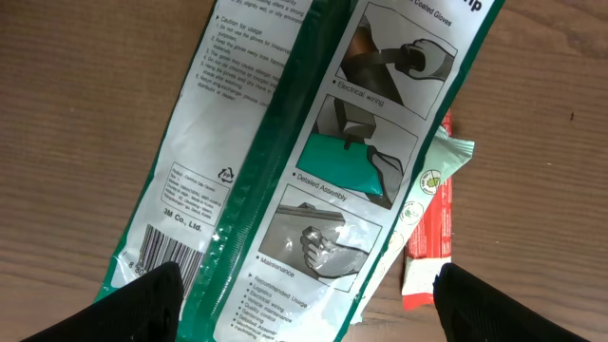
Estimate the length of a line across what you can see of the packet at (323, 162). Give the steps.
Actual size ~ 12.7 cm
Edges: (181, 94), (403, 200)
Size in pixels = sqrt((403 - 181)**2 + (200 - 94)**2) = 246 px
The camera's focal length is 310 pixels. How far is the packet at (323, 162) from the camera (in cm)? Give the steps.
Distance from the camera = focal length * actual size / size in pixels = 310 * 12.7 / 246 = 16.0 cm
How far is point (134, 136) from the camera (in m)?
0.17
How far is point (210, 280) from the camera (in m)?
0.16
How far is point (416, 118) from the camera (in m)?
0.15
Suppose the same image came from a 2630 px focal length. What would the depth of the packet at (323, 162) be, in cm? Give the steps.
Distance from the camera = focal length * actual size / size in pixels = 2630 * 12.7 / 246 = 135.8 cm
